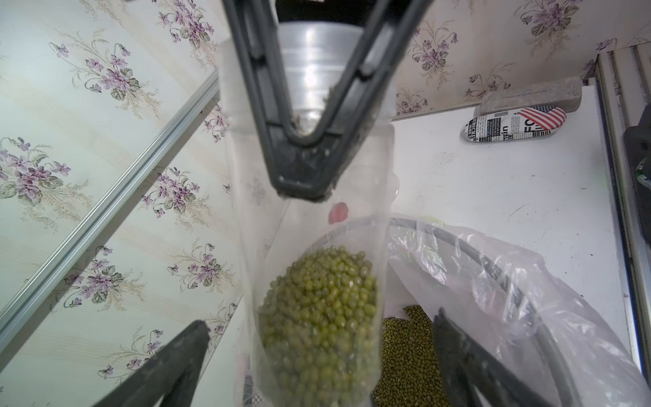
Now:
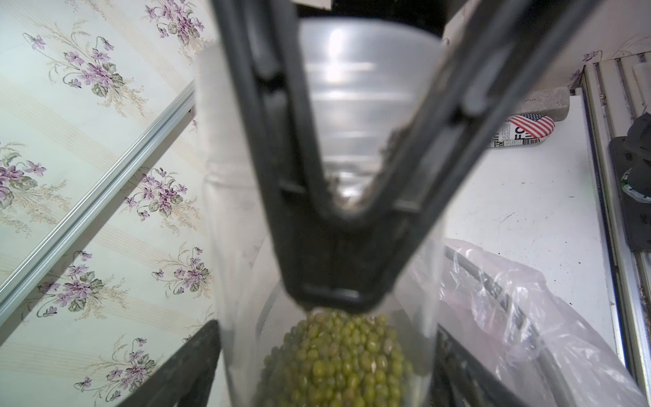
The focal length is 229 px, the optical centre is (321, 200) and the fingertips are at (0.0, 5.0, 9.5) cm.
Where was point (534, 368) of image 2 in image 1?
[532, 345]
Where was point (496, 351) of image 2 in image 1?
[497, 332]
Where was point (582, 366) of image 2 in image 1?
[578, 341]
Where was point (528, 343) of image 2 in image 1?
[525, 320]
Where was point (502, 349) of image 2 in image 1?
[502, 329]
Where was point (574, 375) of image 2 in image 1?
[569, 348]
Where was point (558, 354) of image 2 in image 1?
[555, 330]
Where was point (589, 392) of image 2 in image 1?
[583, 364]
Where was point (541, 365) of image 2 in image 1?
[539, 341]
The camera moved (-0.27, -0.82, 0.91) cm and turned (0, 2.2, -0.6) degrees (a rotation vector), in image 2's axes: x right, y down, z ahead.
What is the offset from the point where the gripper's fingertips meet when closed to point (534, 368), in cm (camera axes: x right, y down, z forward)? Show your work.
Match in image 1: (532, 345)
Lens distortion: small
With the camera's turn undone = (532, 345) rotated by (0, -2.2, 0.6) degrees = (515, 342)
Disparity in y = 342 - 368 = -26 px
Pixels from centre = 342 - 200 = 142 px
Depth = (focal length × move down - pixels from centre × move ahead) / disparity = (229 × (-0.82) - 142 × 0.91) / (-26) = (-187.78 - 129.22) / (-26) = -317 / (-26) = 12.2 cm
Right of the camera ≈ 11.4 cm
Down from the camera ≈ 8.4 cm
From the fingertips = (right, down, depth) - fingertips = (11.4, 8.4, 12.2) - (0.0, 5.0, 9.5) = (11.4, 3.4, 2.7) cm
Is that point where the fingertips would close? no
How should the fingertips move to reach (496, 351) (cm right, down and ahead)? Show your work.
Match in image 1: (497, 332)
Lens distortion: small
With the camera's turn undone = (497, 332) rotated by (0, -2.2, 0.6) degrees = (482, 330)
Disparity in y = 330 - 351 = -21 px
Pixels from centre = 330 - 200 = 130 px
Depth = (focal length × move down - pixels from centre × move ahead) / disparity = (229 × (-0.82) - 130 × 0.91) / (-21) = (-187.78 - 118.3) / (-21) = -306.08 / (-21) = 14.6 cm
Right of the camera ≈ 11.2 cm
Down from the camera ≈ 9.1 cm
From the fingertips = (right, down, depth) - fingertips = (11.2, 9.1, 14.6) - (0.0, 5.0, 9.5) = (11.2, 4.1, 5.1) cm
Is that point where the fingertips would close? no
